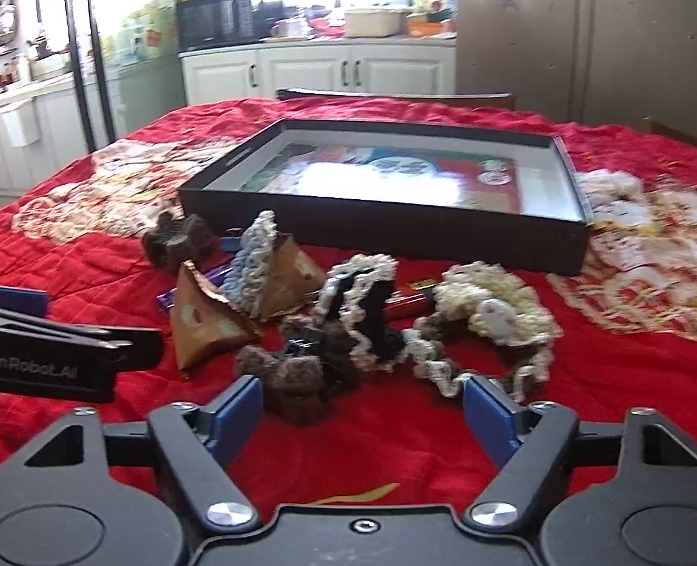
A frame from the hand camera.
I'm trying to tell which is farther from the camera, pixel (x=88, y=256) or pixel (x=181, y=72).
Pixel (x=181, y=72)
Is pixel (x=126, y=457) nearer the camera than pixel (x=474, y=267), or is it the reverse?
Pixel (x=126, y=457)
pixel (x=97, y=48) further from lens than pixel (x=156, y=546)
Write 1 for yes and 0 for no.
1
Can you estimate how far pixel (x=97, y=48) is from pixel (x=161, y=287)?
Around 1864 millimeters
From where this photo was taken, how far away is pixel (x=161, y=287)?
Around 305 millimeters
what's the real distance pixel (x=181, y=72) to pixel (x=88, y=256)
Around 2205 millimeters
